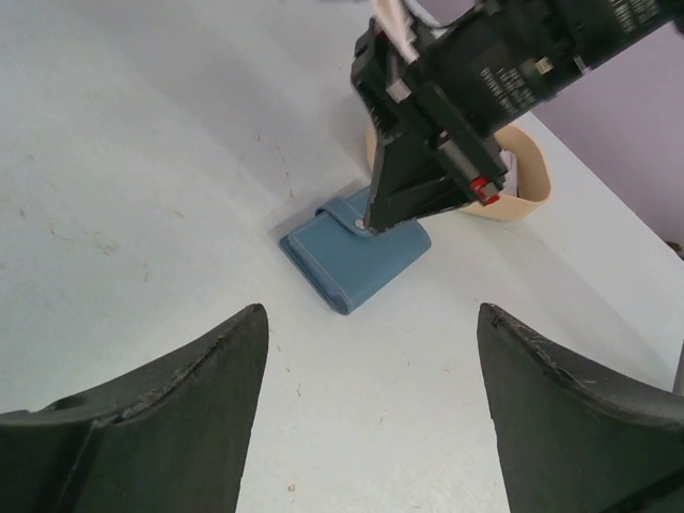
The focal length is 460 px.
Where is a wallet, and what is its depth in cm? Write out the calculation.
Location: (354, 257)
Endpoints: (324, 205), (388, 281)
Apparent span = √((388 − 324)² + (281 − 205)²) = 99 px
Actual span ≈ 7.5 cm
Distance from the camera = focal length × actual span ÷ apparent span = 460 × 7.5 ÷ 99 = 34.8 cm
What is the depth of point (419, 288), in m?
0.384
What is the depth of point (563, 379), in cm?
8.4
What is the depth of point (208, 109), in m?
0.373
